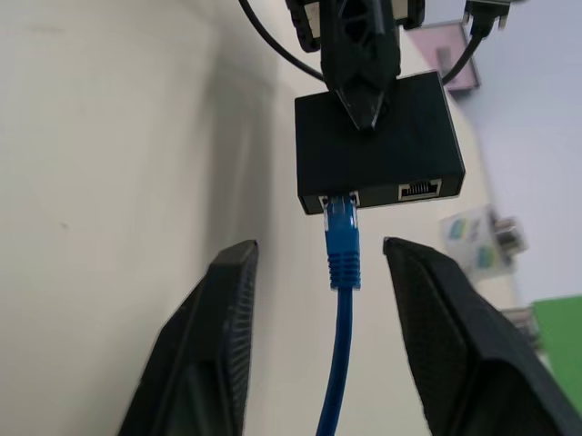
am i right that the point at (233,74) is further from camera than the small black box seen at (376,141)
Answer: yes
How far back from the point at (311,113) is the point at (173,186) along the optical axis?
Answer: Roughly 0.03 metres farther from the camera.
What distance separates the point at (406,146) from the camera?
Answer: Around 0.13 metres.
Please compute the straight-line distance between the small black box seen at (376,141) and the point at (233,74).
Answer: Close to 0.14 metres.
How far do you reckon the point at (406,146) is from the point at (440,320)?
Answer: Best guess: 0.08 metres.
How much distance separates the camera from the point at (408,147)?
Answer: 0.13 metres.
Is the camera more than 0.09 metres away from the point at (234,104)?
Answer: yes
Estimate the distance between the camera and the point at (440,320).
Answer: About 0.07 metres.
